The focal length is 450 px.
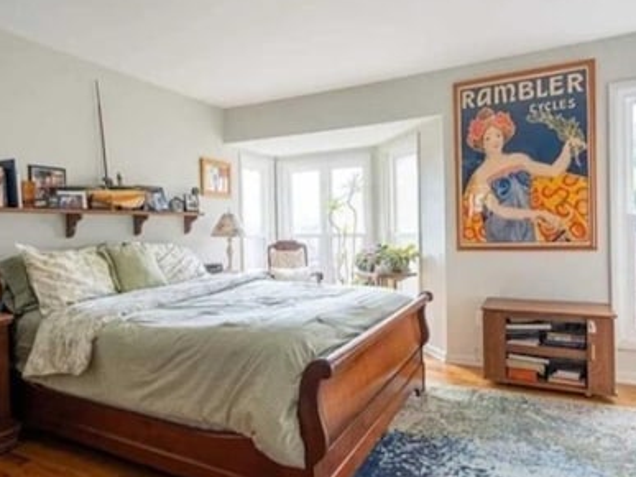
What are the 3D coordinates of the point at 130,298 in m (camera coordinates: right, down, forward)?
(-1.07, 0.35, 2.62)

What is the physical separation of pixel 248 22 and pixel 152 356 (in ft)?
6.84

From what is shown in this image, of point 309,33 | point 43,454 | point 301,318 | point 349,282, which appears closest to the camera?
point 301,318

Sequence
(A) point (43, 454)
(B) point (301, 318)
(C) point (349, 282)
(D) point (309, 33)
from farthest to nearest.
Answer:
(C) point (349, 282) → (D) point (309, 33) → (A) point (43, 454) → (B) point (301, 318)

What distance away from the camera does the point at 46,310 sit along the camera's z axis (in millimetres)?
2527

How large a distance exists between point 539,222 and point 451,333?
116 centimetres

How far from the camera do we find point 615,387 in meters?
3.03

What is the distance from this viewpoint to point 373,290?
2.99m

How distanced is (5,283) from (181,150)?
6.65 ft

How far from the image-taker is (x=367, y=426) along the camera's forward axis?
85.6 inches

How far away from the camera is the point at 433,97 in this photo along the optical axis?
3.81m

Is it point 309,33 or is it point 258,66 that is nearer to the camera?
point 309,33

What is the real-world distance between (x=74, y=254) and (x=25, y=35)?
147cm

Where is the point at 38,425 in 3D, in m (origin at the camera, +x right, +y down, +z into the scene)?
(-1.56, 1.04, 2.55)

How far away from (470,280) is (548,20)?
1942 mm

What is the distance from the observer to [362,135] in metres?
4.50

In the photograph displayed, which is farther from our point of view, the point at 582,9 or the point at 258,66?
the point at 258,66

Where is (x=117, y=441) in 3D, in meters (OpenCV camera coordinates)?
(-0.98, 0.99, 2.22)

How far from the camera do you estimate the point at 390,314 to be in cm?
256

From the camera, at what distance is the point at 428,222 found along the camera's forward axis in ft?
13.3

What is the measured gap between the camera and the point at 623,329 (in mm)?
3245

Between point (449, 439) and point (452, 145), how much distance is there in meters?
2.31

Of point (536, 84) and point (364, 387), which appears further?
point (536, 84)
